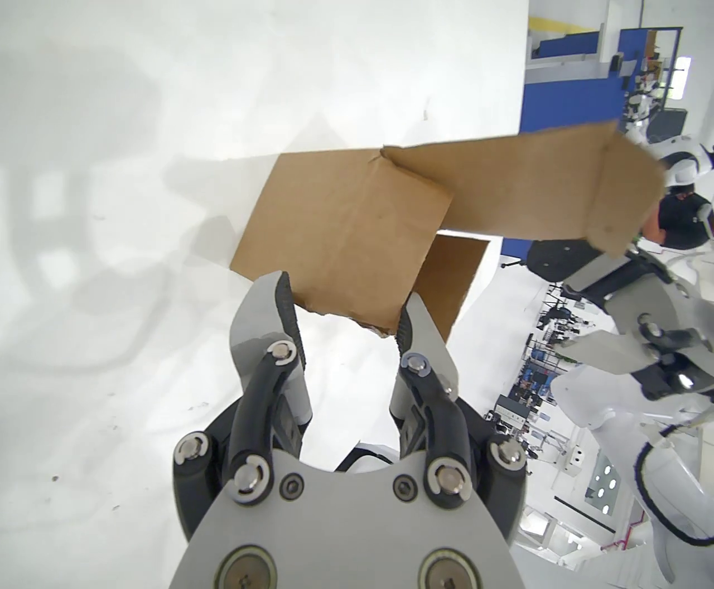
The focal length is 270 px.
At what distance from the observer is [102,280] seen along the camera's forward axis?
12.3cm

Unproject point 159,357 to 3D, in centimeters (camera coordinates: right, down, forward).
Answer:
(-11.1, 3.3, 15.3)

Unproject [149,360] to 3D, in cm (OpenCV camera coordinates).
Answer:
(-11.4, 3.4, 14.9)

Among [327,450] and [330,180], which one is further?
[327,450]

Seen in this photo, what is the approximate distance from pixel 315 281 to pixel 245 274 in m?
0.06

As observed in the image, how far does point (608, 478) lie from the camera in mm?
4185

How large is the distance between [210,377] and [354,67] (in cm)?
24.0

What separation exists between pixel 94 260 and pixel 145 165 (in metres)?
0.05

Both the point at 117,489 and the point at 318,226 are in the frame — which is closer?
the point at 318,226

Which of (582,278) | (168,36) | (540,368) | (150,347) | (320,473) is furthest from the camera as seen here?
(540,368)

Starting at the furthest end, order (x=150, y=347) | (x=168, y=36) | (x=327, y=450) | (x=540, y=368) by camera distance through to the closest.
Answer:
(x=540, y=368) → (x=327, y=450) → (x=150, y=347) → (x=168, y=36)

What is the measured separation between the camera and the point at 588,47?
1729 millimetres

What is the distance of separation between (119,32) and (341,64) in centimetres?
13.0

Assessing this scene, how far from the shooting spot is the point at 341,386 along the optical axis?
0.989 ft

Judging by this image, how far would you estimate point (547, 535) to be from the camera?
174.47 inches

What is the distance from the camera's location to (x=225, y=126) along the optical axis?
13.9cm

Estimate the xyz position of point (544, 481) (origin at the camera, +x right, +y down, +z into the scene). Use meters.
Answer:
(3.876, 3.551, 4.957)

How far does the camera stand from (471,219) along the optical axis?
12.4cm

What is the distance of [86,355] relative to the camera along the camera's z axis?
0.414 feet

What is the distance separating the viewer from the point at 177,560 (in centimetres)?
20.8

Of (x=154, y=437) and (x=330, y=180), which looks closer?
(x=330, y=180)

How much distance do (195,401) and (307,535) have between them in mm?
161

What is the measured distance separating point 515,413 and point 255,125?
290.74 inches
